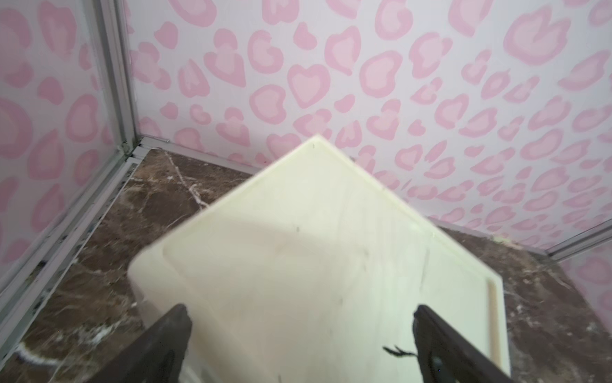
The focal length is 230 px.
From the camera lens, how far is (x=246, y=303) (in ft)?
0.39

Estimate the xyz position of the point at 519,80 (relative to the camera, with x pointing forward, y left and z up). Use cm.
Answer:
(39.8, -36.0, 17.6)

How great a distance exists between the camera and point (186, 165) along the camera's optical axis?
16.67 inches

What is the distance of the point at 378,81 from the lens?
1.287 feet

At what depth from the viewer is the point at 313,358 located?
0.12 meters

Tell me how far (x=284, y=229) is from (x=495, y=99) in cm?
47.7

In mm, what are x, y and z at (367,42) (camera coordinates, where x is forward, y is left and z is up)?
(352, -93, 213)

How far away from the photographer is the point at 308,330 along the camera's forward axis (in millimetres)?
124

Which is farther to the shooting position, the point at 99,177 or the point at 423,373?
the point at 99,177

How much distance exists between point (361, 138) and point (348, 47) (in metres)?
0.16

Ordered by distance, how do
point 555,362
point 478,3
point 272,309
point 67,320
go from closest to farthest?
point 272,309 < point 67,320 < point 478,3 < point 555,362

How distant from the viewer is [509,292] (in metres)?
0.54

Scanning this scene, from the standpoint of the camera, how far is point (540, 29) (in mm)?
350

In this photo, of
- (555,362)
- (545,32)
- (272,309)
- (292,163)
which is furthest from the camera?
(555,362)

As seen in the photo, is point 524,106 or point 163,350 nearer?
point 163,350

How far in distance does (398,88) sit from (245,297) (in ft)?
1.32

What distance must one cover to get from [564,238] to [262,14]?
97.8 cm

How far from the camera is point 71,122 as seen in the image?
1.041 ft

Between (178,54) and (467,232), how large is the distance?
0.76 meters

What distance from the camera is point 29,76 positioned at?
0.25m

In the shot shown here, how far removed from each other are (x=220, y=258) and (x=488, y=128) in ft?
1.77

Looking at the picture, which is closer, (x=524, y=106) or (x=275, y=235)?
(x=275, y=235)

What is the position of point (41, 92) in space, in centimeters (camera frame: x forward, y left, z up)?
(26.5, 31.4, 11.0)
